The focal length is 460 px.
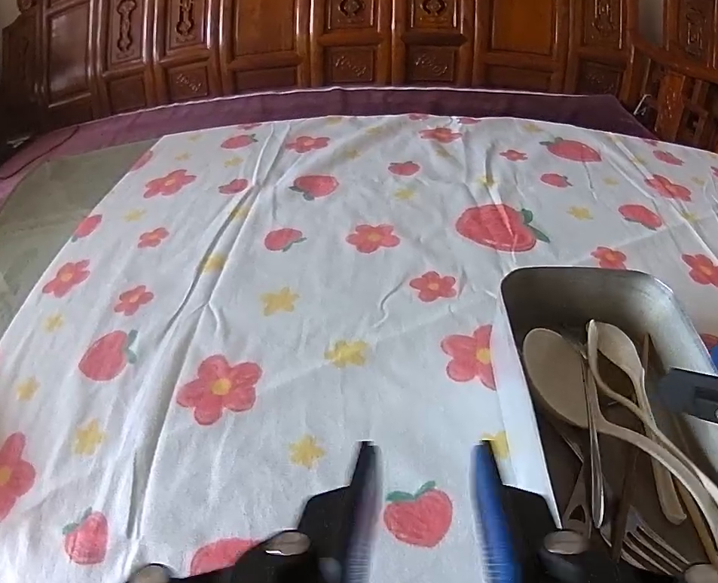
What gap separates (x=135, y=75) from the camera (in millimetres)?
1213

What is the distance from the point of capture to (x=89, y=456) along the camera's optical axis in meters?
0.246

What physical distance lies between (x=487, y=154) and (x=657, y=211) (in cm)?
21.2

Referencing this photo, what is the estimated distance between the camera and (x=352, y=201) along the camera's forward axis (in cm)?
45.1

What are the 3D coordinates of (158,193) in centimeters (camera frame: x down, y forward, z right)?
(-11.9, 50.7, -23.9)

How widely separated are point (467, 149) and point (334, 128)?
187 mm

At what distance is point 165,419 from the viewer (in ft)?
0.874

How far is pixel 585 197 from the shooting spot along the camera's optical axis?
0.451 meters

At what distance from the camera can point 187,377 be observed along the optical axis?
292mm

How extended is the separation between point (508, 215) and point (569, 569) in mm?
394

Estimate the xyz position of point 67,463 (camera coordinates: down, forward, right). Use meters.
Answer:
(0.102, 0.241, -0.193)

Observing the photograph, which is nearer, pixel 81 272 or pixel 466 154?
pixel 81 272

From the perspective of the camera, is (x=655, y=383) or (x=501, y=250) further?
(x=501, y=250)

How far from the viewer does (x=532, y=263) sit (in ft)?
1.194

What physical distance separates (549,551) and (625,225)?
0.429 meters

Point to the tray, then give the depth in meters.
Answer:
[578,287], 0.276 meters

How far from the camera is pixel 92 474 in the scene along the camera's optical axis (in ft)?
0.774

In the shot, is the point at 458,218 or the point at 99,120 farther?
the point at 99,120
